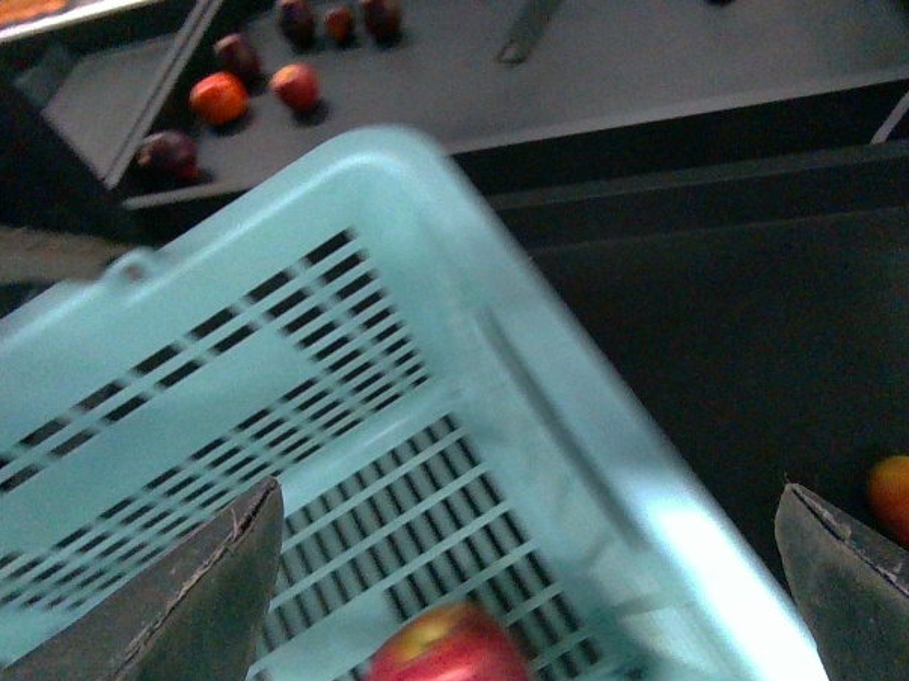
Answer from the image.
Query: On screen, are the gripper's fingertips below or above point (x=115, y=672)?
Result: Above
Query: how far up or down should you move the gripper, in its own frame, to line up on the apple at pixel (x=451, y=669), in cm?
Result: 19.9 cm down
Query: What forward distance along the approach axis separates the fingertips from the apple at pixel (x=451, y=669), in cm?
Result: About 10.0 cm
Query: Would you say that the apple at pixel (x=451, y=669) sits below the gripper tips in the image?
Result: Yes
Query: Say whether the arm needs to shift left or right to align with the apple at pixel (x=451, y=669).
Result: Left
